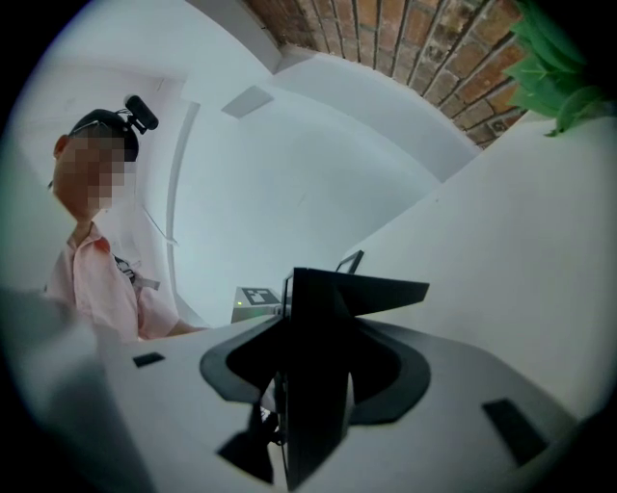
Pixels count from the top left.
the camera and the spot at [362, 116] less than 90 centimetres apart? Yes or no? Yes
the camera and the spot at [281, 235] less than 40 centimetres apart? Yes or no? No
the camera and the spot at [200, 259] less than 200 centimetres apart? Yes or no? Yes
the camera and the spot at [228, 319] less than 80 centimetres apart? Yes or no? No
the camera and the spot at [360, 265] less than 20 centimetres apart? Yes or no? No
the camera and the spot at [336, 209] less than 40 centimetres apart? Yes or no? No
